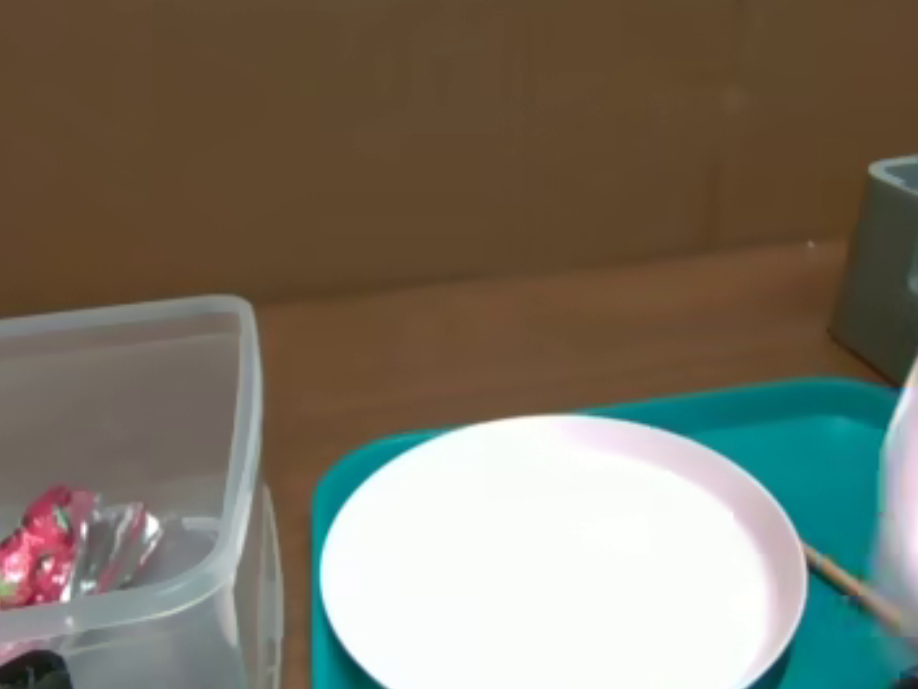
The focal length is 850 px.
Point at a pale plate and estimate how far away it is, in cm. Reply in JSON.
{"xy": [560, 578], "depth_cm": 33.9}
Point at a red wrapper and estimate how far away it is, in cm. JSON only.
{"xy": [45, 549], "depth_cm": 33.0}
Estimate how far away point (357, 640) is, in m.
0.296
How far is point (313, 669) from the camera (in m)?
0.293
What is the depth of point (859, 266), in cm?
49.1
